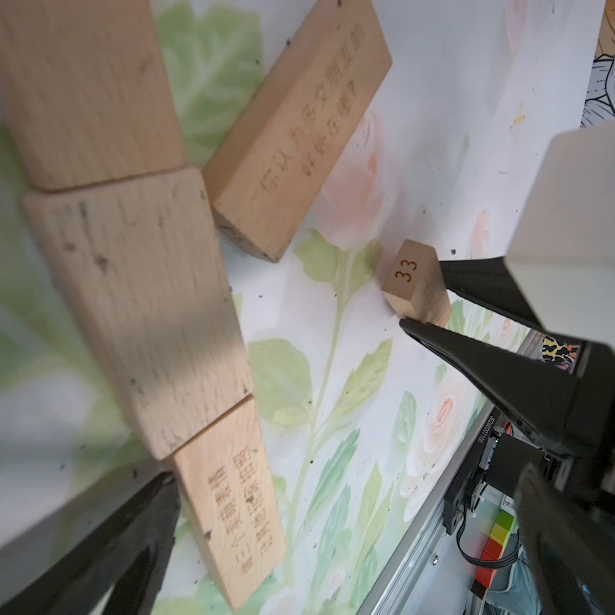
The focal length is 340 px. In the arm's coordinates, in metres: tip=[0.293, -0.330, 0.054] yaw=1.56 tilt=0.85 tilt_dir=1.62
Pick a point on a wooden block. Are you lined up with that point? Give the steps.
Wooden block: pixel (137, 309)
Going straight down, the gripper lands at: (255, 411)
Gap right in the picture ≈ -0.031 m
Gap up in the picture ≈ 0.055 m
Picture right, in the arm's axes = (cos(yaw), sin(yaw)) = (cos(1.56), sin(1.56)) = (0.011, 1.000)
Picture up, in the arm's axes = (-sin(yaw), cos(yaw)) = (-1.000, 0.011)
Move = gap right × picture right + gap up × picture up = -0.031 × (0.011, 1.000) + 0.055 × (-1.000, 0.011) = (-0.055, -0.030) m
Goal = tip + move = (0.293, -0.330) + (-0.055, -0.030) = (0.238, -0.360) m
Length of the move = √((-0.055)² + (-0.030)²) = 0.063 m
Lined up (within 0.02 m)? 0.063 ≥ 0.02, so no
